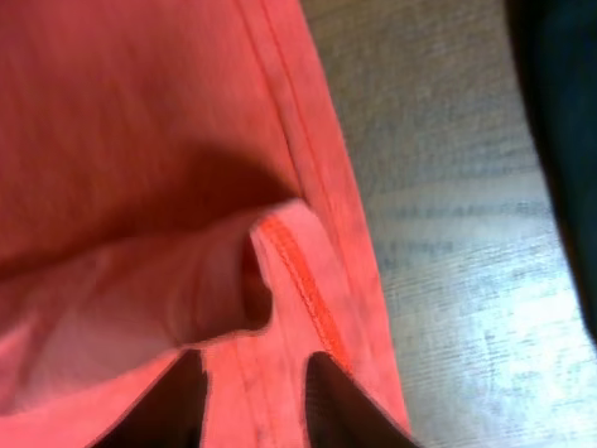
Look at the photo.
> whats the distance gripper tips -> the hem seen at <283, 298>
The fingertips are 3.1 cm from the hem seen at <283, 298>.
